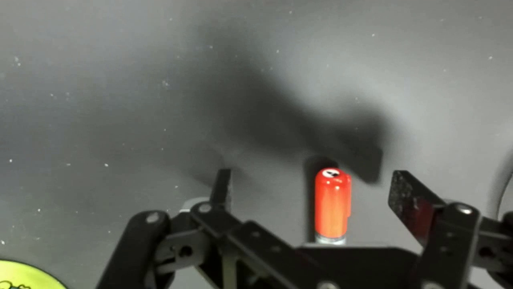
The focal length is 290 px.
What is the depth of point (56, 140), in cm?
15.6
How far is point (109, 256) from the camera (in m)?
0.186
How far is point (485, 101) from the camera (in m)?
0.165
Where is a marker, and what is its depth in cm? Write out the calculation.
Location: (332, 179)
Edges: (315, 206), (350, 206)
Size in pixels = 350 − 315 = 35 px
Actual size ≈ 2.0 cm
Depth = focal length × actual size / size in pixels = 290 × 2.0 / 35 = 16.6 cm
